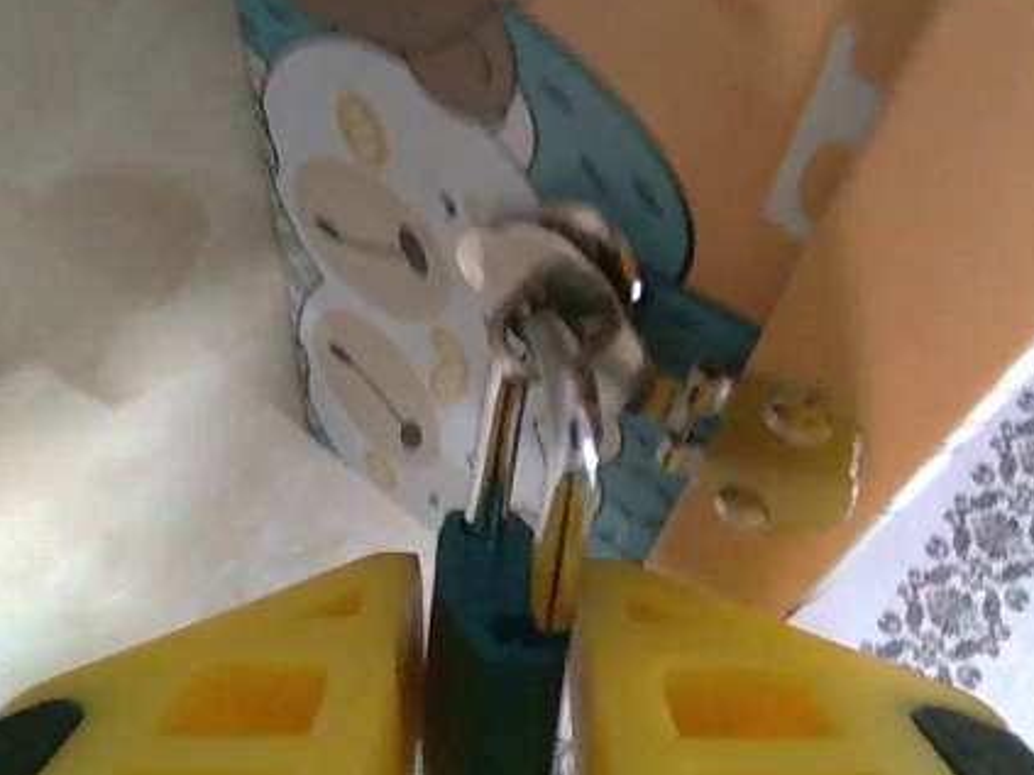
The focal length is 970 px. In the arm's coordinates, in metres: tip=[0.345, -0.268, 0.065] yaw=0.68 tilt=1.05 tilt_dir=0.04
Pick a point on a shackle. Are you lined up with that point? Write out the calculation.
Shackle: at (504, 407)
Spot straight below the gripper: (145, 338)
Offset right in the picture ≈ 0.009 m
Offset up in the picture ≈ 0.021 m (measured parallel to the ground, though from here the point appears below the landing spot)
Picture right, in the arm's axes = (cos(yaw), sin(yaw)) = (cos(0.68), sin(0.68)) = (0.778, 0.629)
Picture up, in the arm's axes = (-sin(yaw), cos(yaw)) = (-0.629, 0.778)
Move = offset right * picture right + offset up * picture up = 0.009 * (0.778, 0.629) + 0.021 * (-0.629, 0.778) = (-0.006, 0.022) m
Goal = tip + move = (0.345, -0.268) + (-0.006, 0.022) = (0.339, -0.246) m
Distance to move = sqrt((-0.006)^2 + 0.022^2) = 0.023 m
Lined up (within 0.02 m)? 0.023 >= 0.02, so no
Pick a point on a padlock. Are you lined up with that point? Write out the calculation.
Padlock: at (495, 697)
Spot straight below the gripper: (145, 338)
Offset right in the picture ≈ -0.009 m (measured parallel to the ground, though from here the point appears right of the landing spot)
Offset up in the picture ≈ 0.015 m (measured parallel to the ground, though from here the point appears below the landing spot)
Picture right, in the arm's axes = (cos(yaw), sin(yaw)) = (cos(0.68), sin(0.68)) = (0.778, 0.629)
Picture up, in the arm's axes = (-sin(yaw), cos(yaw)) = (-0.629, 0.778)
Move = offset right * picture right + offset up * picture up = -0.009 * (0.778, 0.629) + 0.015 * (-0.629, 0.778) = (-0.016, 0.006) m
Goal = tip + move = (0.345, -0.268) + (-0.016, 0.006) = (0.329, -0.262) m
Distance to move = sqrt((-0.016)^2 + 0.006^2) = 0.017 m
Lined up (within 0.02 m)? 0.017 < 0.02, so yes
